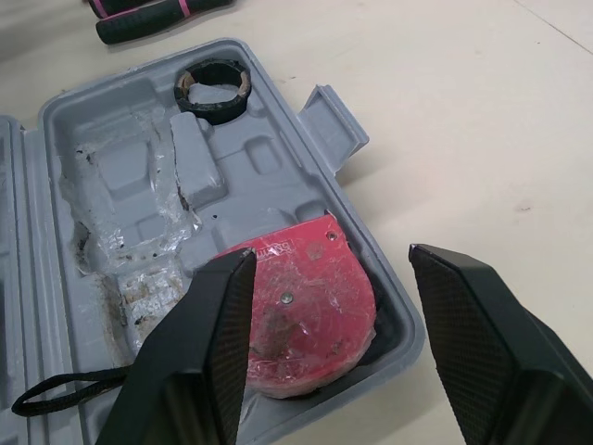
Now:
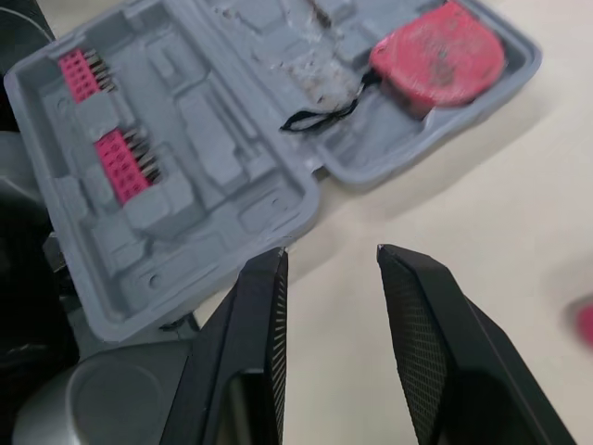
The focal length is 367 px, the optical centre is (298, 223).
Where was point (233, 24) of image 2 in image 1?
[93, 173]
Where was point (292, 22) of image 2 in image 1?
[156, 187]
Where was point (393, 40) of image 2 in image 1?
hidden
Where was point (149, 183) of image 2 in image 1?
out of view
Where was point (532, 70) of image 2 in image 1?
[409, 354]
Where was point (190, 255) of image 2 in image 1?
out of view
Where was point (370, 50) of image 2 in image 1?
hidden
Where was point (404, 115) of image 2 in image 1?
hidden
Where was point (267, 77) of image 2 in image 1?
[85, 270]
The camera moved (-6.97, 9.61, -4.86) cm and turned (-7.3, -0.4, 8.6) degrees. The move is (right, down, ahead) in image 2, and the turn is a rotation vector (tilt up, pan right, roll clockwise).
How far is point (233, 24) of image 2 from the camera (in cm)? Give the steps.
Match in image 1: (93, 173)
Lens distortion: small
Corrected for the turn = (93, 173) rotated by (7.3, 0.4, -8.6) degrees = (83, 157)
Shift in x = 83 - 233 = -150 px
Pixels from centre = 83 - 298 = -215 px
Depth = (focal length × move right - pixels from centre × move ahead) / shift = (367 × (-6.97) - (-215) × (-4.86)) / (-150) = (-2557.99 - 1044.9) / (-150) = -3602.89 / (-150) = 24.0 cm
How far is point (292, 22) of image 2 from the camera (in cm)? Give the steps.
Match in image 1: (156, 187)
Lens distortion: small
Corrected for the turn = (156, 187) rotated by (7.3, 0.4, -8.6) degrees = (149, 161)
Shift in x = 149 - 292 = -143 px
Pixels from centre = 149 - 298 = -149 px
Depth = (focal length × move right - pixels from centre × move ahead) / shift = (367 × (-6.97) - (-149) × (-4.86)) / (-143) = (-2557.99 - 724.14) / (-143) = -3282.13 / (-143) = 23.0 cm
